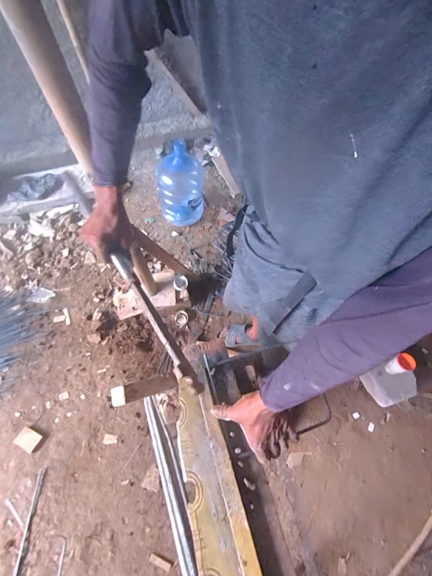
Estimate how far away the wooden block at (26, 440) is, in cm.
109.5
